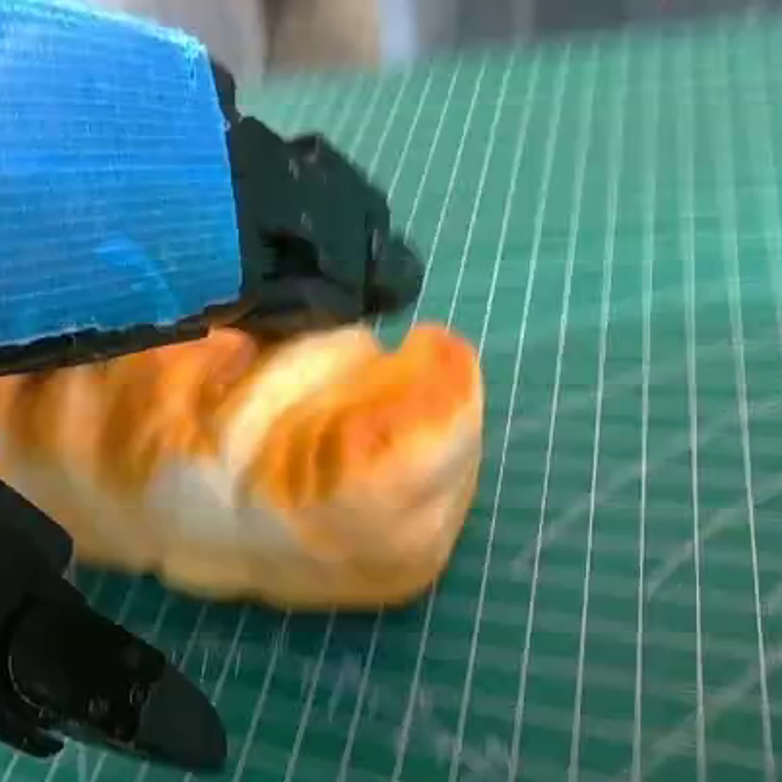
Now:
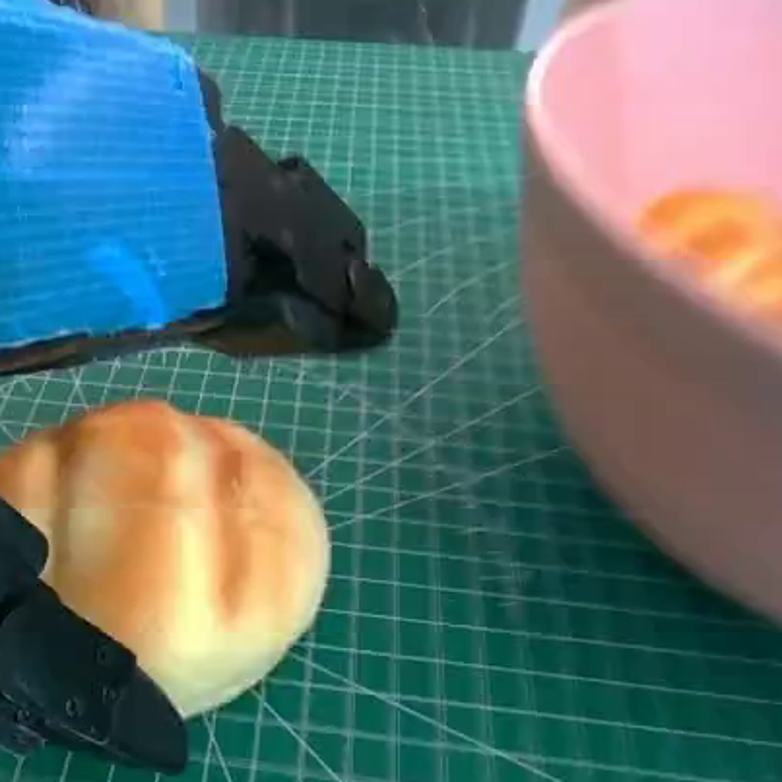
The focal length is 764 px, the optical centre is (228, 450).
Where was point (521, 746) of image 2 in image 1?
out of view
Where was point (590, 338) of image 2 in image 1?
out of view
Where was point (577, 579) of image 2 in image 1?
out of view
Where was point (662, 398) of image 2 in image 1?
out of view
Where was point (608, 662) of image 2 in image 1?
out of view
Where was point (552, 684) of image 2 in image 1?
out of view
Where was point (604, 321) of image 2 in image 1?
out of view
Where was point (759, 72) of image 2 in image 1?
out of view
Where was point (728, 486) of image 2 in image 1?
out of view
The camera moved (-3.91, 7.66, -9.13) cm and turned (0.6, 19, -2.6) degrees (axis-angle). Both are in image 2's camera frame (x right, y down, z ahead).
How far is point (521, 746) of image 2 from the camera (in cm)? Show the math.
In image 1: out of view, so can't triangulate
Depth by eye: about 16.1 cm
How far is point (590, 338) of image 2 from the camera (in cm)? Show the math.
In image 1: out of view, so can't triangulate
Depth by eye: about 13.6 cm
